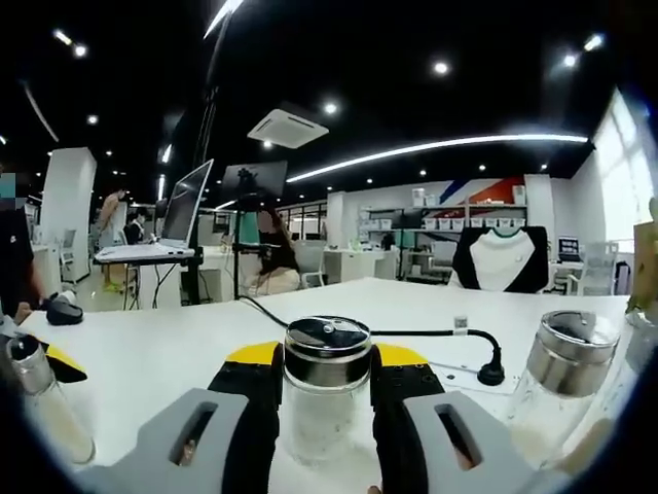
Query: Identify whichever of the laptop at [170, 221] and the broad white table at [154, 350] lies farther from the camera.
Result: The laptop
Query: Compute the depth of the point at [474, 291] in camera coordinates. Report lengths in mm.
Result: 624 mm
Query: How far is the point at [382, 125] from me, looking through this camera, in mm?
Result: 3140 mm
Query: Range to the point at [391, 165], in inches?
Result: 193.6 in
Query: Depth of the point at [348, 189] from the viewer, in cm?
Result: 587.7 cm
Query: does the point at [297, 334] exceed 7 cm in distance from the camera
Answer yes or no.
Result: Yes
